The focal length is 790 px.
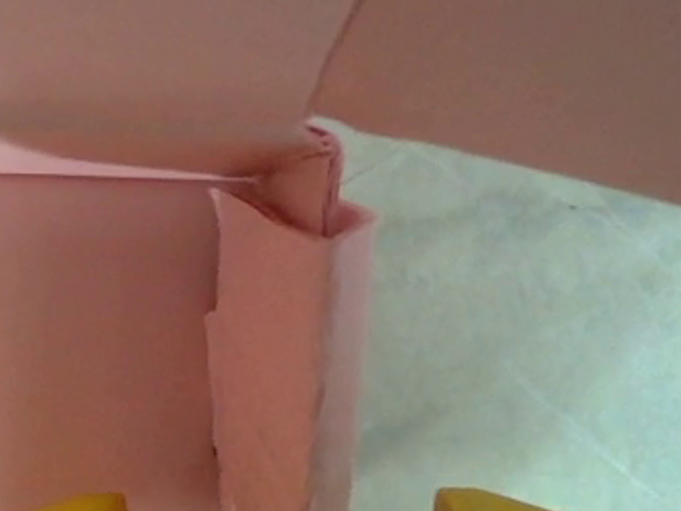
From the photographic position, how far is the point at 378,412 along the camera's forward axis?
11.1cm

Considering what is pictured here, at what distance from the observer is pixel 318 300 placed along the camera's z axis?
6.5 centimetres

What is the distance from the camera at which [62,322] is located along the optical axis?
95 mm

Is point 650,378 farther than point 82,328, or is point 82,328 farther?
point 650,378

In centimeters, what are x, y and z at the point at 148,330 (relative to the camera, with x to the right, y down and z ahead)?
(-2.5, 1.0, 9.9)

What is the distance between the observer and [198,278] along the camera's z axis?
0.10 metres

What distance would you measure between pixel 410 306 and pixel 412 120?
0.99 inches

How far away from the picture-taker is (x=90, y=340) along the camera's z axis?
97mm

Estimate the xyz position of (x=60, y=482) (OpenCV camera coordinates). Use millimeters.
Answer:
(-36, 29, 99)

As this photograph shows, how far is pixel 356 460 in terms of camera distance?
0.11 metres

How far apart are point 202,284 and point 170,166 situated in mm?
16

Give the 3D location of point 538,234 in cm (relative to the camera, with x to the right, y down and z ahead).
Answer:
(2.7, -0.3, 11.3)

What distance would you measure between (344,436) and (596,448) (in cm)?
6.6

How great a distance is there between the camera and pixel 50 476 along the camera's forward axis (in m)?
0.10

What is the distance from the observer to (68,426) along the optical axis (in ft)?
0.32

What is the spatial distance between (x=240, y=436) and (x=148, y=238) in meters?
0.03

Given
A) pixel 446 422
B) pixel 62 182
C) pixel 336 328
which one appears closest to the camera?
pixel 336 328

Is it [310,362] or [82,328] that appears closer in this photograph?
[310,362]

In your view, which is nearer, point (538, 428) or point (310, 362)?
point (310, 362)

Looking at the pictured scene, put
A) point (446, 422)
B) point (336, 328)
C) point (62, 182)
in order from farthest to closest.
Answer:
1. point (446, 422)
2. point (62, 182)
3. point (336, 328)

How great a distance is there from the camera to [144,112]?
0.303 ft

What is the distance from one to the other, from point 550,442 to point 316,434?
6.3cm

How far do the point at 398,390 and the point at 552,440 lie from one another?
0.086ft
